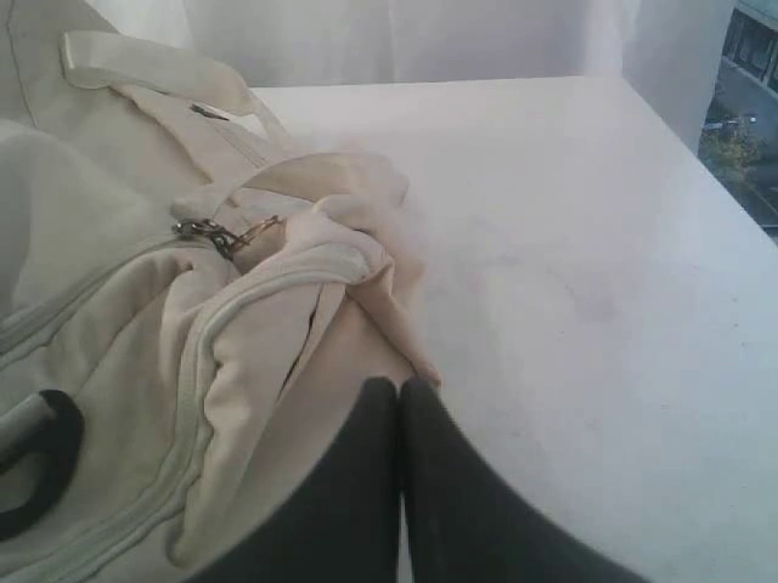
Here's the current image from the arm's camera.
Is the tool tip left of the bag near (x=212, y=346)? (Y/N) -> N.
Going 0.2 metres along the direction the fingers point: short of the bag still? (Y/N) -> N.
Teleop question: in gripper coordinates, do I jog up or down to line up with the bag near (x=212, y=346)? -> Down.
